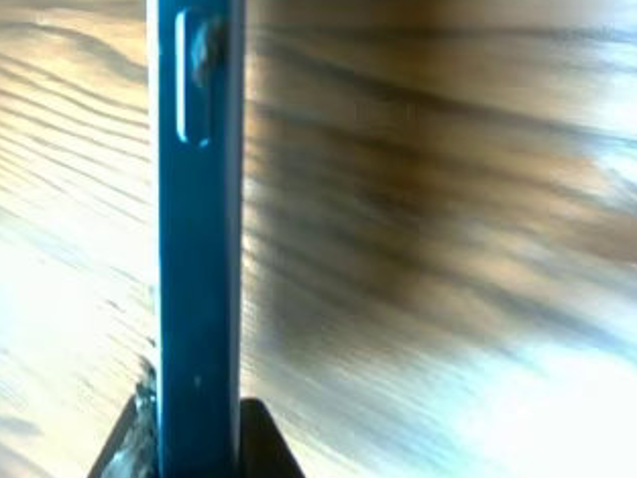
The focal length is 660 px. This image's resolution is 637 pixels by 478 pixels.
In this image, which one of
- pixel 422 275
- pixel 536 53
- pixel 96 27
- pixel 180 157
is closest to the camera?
pixel 180 157

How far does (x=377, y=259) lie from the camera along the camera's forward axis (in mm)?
136

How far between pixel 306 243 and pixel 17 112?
11.9 cm

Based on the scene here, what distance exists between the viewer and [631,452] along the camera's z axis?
0.385ft

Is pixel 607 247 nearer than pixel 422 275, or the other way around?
pixel 607 247

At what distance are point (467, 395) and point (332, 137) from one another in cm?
5.6

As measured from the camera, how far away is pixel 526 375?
0.124 m

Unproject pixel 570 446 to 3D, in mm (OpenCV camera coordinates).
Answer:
(42, 35, 123)

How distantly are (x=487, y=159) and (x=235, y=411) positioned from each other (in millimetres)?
68

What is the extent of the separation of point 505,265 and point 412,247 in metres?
0.018

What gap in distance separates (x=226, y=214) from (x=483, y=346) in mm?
79

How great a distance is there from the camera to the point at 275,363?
16.1 centimetres

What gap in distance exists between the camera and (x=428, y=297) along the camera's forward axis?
0.131 metres

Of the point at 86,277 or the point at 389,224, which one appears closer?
the point at 389,224

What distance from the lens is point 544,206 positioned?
4.48 inches

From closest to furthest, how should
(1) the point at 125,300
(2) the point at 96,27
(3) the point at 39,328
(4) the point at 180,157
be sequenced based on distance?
(4) the point at 180,157 < (2) the point at 96,27 < (1) the point at 125,300 < (3) the point at 39,328

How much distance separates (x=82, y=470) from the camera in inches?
9.32

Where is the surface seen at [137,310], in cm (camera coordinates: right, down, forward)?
(-5.3, 2.1, 19.0)

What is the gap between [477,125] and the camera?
0.116 metres

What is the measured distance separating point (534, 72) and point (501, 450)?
69 millimetres

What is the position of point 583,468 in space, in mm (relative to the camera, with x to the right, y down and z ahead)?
(44, 39, 123)

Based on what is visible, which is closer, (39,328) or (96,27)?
(96,27)

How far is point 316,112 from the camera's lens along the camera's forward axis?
0.134 meters
